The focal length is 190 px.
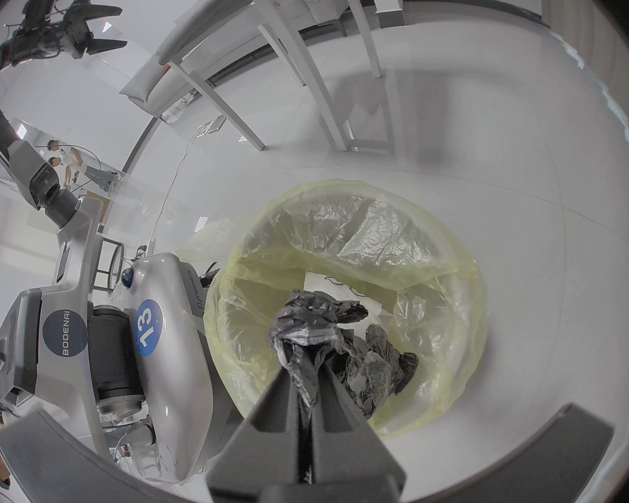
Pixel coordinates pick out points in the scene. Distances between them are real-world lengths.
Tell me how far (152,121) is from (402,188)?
4.18 metres

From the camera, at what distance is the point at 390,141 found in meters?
0.44

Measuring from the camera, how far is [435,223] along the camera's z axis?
5.34 inches

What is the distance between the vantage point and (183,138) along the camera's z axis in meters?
1.14

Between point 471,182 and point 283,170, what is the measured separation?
49.1 centimetres

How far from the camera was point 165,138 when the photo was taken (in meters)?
1.50

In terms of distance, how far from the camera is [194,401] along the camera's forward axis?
0.20 m

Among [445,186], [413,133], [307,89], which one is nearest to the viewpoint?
[445,186]

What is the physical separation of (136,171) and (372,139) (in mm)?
2896

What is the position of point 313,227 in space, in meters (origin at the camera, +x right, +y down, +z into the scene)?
(0.000, -0.024, 0.192)

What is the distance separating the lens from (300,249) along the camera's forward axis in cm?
20.4

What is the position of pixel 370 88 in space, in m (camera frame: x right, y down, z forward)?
(0.194, -0.543, 0.522)

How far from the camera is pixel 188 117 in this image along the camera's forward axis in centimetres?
132.1

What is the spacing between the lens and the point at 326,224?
18.7 cm

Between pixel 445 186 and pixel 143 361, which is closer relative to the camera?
pixel 143 361

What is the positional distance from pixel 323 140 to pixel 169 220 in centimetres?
83.3

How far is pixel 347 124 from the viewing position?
51.0cm

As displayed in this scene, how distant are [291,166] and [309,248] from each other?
0.44 meters

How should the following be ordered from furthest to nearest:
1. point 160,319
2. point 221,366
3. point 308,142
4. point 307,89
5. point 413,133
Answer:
1. point 307,89
2. point 308,142
3. point 413,133
4. point 160,319
5. point 221,366

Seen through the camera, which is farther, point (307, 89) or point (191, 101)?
point (191, 101)

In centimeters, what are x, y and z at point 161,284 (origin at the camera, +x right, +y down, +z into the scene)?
(-26.8, 5.5, 27.5)

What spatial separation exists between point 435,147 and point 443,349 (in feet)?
1.50
